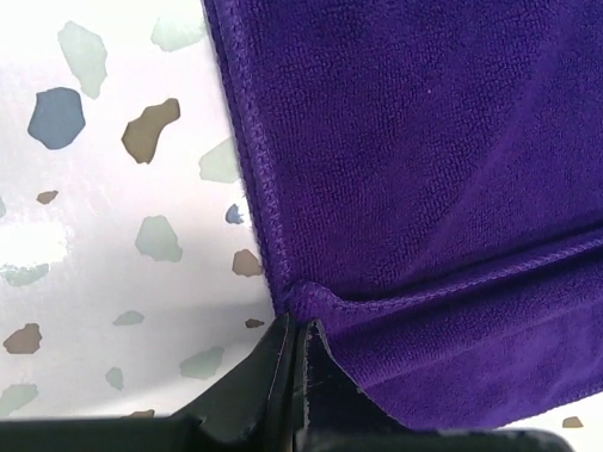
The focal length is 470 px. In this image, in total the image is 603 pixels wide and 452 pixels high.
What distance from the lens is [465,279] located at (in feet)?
0.56

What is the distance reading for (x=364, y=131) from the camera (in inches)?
5.64

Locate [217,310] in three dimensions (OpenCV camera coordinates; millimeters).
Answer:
(-27, 27, 150)

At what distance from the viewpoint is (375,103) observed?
0.464ft

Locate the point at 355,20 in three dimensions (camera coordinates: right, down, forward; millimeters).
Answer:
(15, -57, 132)

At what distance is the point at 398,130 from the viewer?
146 millimetres

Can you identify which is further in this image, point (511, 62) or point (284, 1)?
point (511, 62)

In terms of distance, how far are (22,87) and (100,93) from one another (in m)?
0.02

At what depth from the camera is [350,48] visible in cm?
13.4

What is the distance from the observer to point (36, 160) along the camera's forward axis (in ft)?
0.40

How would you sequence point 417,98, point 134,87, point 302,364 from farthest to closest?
point 417,98 → point 134,87 → point 302,364

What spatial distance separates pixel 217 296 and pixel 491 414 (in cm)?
13.9

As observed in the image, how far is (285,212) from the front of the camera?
0.14 metres

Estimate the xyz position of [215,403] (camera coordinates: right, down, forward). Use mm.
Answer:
(-15, 31, 79)

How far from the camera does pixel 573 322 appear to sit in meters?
0.20

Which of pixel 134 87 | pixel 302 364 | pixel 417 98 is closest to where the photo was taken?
pixel 302 364

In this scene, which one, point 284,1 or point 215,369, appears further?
point 215,369

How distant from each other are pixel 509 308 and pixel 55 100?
0.553 feet

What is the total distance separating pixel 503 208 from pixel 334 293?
0.07 metres

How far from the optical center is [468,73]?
147 mm

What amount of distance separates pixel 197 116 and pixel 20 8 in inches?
1.77

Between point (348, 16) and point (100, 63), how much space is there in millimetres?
66
